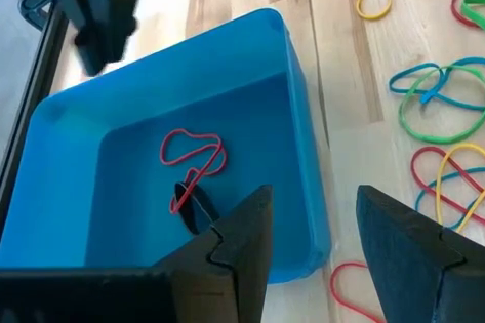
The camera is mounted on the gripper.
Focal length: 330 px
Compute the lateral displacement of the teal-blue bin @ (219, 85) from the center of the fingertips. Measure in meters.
left: 0.072m
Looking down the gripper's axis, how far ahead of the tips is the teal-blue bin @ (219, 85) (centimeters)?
approximately 20.9cm
